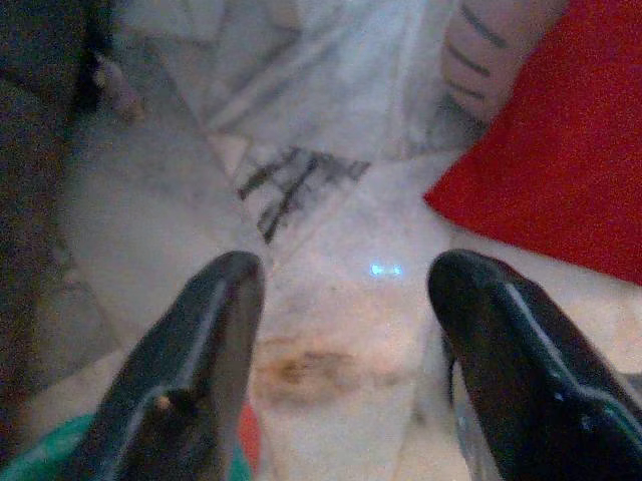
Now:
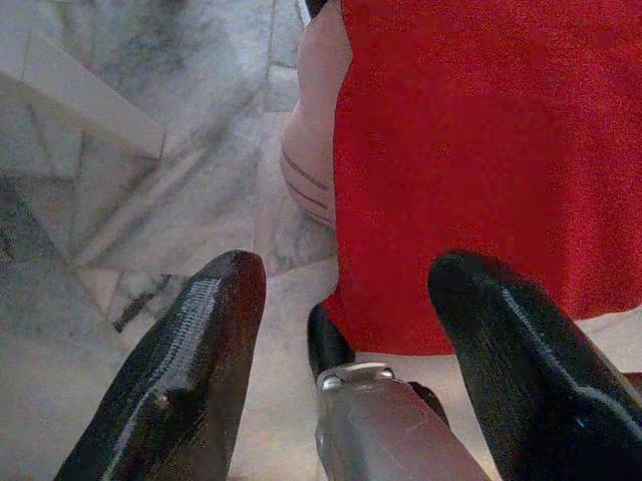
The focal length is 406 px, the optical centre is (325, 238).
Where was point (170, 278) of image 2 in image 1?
[298, 151]
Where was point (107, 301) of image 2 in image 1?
[234, 167]
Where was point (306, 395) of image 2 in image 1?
[422, 282]
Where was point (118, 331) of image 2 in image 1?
[242, 197]
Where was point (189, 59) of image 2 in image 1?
out of view
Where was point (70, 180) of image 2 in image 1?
[210, 45]
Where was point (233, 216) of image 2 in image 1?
[369, 97]
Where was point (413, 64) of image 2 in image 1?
out of view
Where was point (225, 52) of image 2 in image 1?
out of view
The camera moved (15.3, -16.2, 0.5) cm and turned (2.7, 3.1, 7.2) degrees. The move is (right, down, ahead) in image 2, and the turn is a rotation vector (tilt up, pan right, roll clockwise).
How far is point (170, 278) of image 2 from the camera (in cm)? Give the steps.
Match in image 1: (298, 151)
Lens distortion: small
With the camera's turn undone = (298, 151) rotated by (-2.7, -3.1, -7.2) degrees = (267, 176)
Disparity in y = 176 - 278 = -102 px
Pixels from centre = 176 - 238 = -62 px
Depth = (focal length × move down - pixels from centre × move ahead) / disparity = (406 × (-16.2) - (-62) × 0.5) / (-102) = (-6577.2 - (-31)) / (-102) = -6546.2 / (-102) = 64.2 cm
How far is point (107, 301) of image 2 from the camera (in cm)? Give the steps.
Match in image 1: (234, 167)
Lens distortion: small
With the camera's turn undone = (234, 167) rotated by (-2.7, -3.1, -7.2) degrees = (204, 199)
Disparity in y = 199 - 301 = -102 px
Pixels from centre = 199 - 238 = -39 px
Depth = (focal length × move down - pixels from centre × move ahead) / disparity = (406 × (-16.2) - (-39) × 0.5) / (-102) = (-6577.2 - (-19.5)) / (-102) = -6557.7 / (-102) = 64.3 cm
